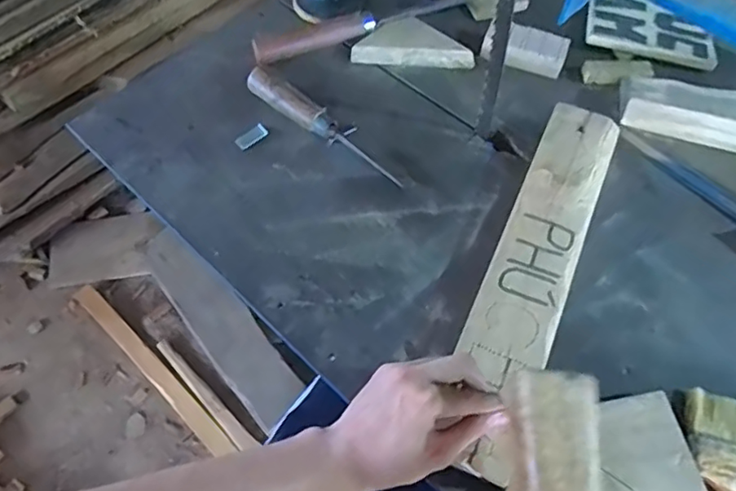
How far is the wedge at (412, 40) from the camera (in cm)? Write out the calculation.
Edges: (351, 48), (473, 54)
True size across the view ~ 14.9 cm
Size in pixels = sqrt((473 - 351)**2 + (54 - 48)**2) = 122 px
Focal length ~ 570 px
Depth = focal length * true size / size in pixels = 570 * 14.9 / 122 = 69.6 cm
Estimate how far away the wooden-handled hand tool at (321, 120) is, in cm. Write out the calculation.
Edges: (247, 77), (402, 184)
True size across the view ~ 21.0 cm
Size in pixels = sqrt((402 - 247)**2 + (184 - 77)**2) = 188 px
Depth = focal length * true size / size in pixels = 570 * 21.0 / 188 = 63.7 cm
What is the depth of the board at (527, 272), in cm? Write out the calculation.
Edges: (582, 109), (464, 470)
True size across the view ~ 34.8 cm
Size in pixels = sqrt((582 - 464)**2 + (470 - 109)**2) = 380 px
Depth = focal length * true size / size in pixels = 570 * 34.8 / 380 = 52.2 cm
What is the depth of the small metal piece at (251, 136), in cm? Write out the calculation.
Edges: (237, 147), (266, 128)
True size across the view ~ 3.9 cm
Size in pixels = sqrt((266 - 237)**2 + (147 - 128)**2) = 35 px
Depth = focal length * true size / size in pixels = 570 * 3.9 / 35 = 63.5 cm
